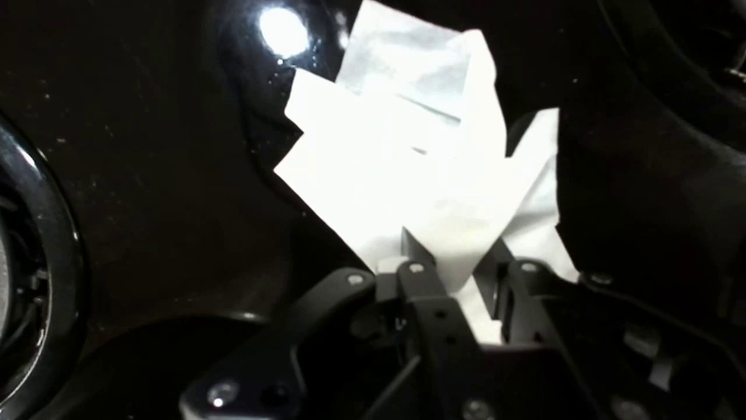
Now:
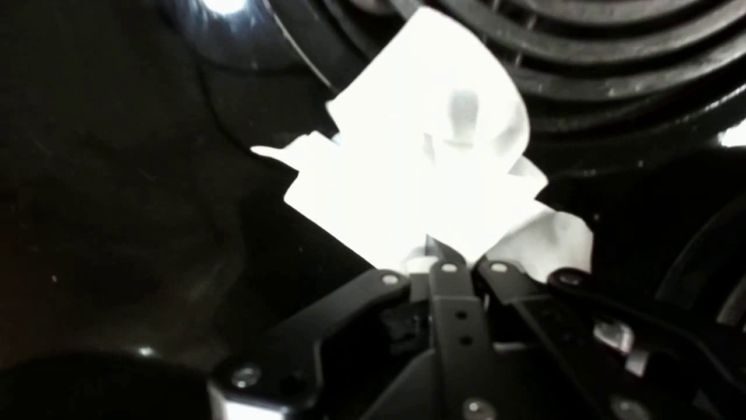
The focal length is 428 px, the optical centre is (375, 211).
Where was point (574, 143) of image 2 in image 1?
out of view
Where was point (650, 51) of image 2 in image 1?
out of view
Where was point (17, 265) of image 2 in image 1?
[270, 201]
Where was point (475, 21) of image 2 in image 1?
out of view
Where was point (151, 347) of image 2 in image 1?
hidden
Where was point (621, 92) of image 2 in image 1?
out of view
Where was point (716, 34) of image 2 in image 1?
out of view
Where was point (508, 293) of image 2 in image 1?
on the gripper
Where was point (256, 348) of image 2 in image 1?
on the gripper
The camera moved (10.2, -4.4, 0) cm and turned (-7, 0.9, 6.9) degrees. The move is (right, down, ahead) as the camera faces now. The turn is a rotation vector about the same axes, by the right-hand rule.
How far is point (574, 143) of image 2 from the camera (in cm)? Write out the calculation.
In image 1: out of view, so can't triangulate
Depth ≈ 15.8 cm
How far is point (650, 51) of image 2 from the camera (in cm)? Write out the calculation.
In image 1: out of view, so can't triangulate
Depth ≈ 14.1 cm
